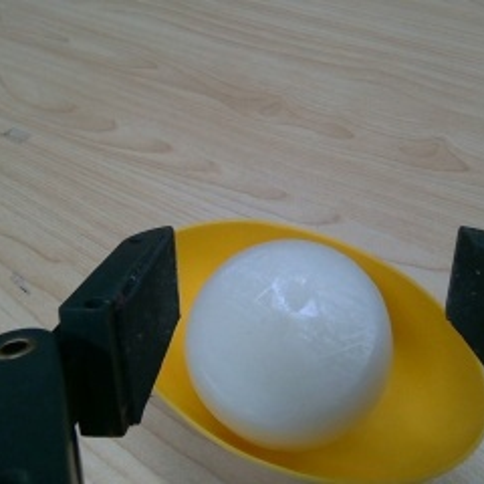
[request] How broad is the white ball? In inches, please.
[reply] About 2.5 inches
